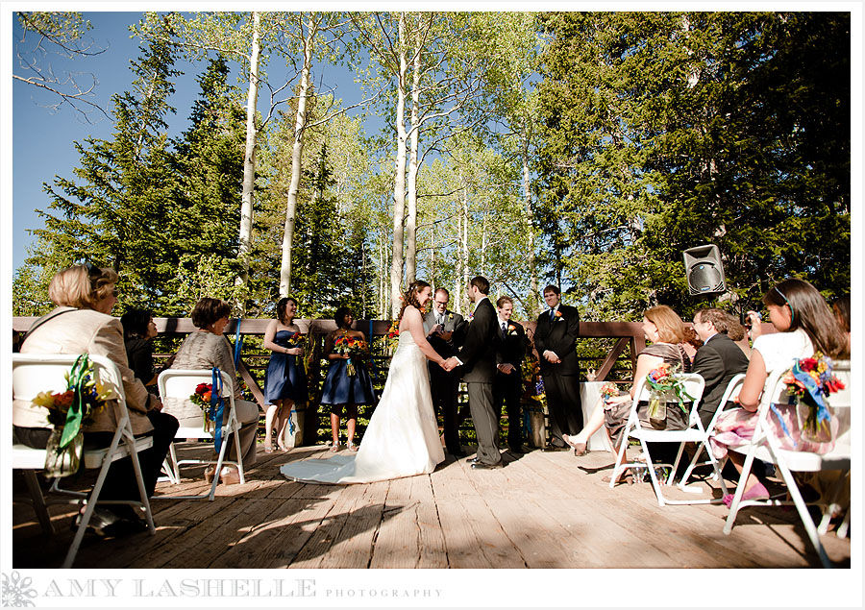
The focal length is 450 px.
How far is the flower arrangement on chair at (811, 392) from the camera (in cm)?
192.1
